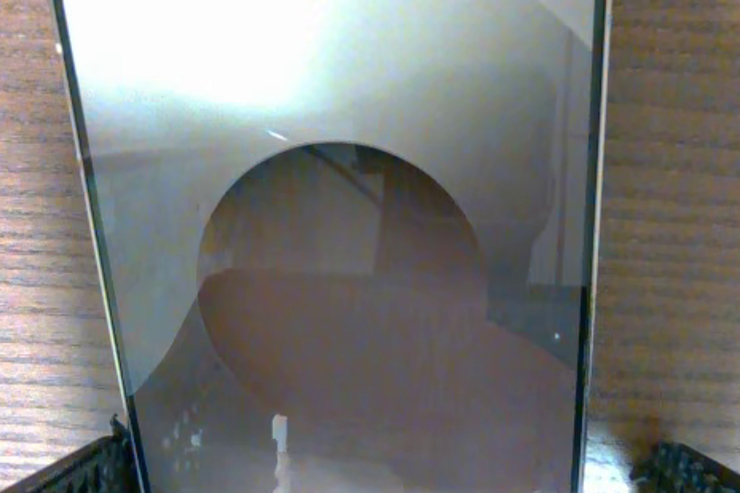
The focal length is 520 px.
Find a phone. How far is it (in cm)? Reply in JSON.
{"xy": [342, 145], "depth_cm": 7.5}
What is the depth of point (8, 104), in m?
0.085
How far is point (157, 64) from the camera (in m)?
0.072
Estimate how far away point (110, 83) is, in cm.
7.3
